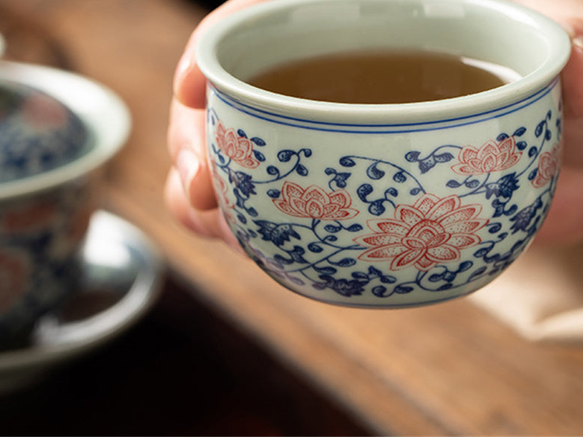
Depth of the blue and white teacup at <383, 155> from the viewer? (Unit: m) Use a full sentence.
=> The blue and white teacup at <383, 155> has a depth from the camera of 0.296 m.
